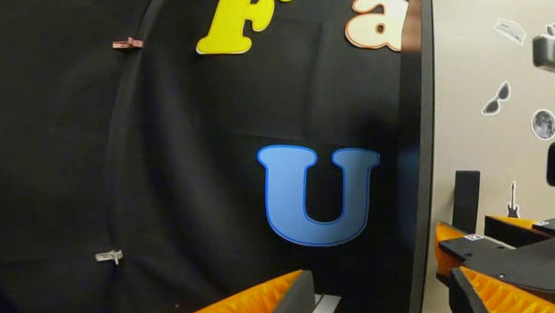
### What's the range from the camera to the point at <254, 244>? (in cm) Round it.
It's roughly 79 centimeters from the lens.

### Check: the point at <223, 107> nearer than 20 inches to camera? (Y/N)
N.

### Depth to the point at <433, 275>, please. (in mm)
I'd say 318 millimeters.

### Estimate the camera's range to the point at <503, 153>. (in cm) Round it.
That's 29 centimeters.

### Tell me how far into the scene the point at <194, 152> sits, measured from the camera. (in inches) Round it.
It's 33 inches away.

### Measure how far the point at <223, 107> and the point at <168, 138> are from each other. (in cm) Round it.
That's roughly 20 centimeters.

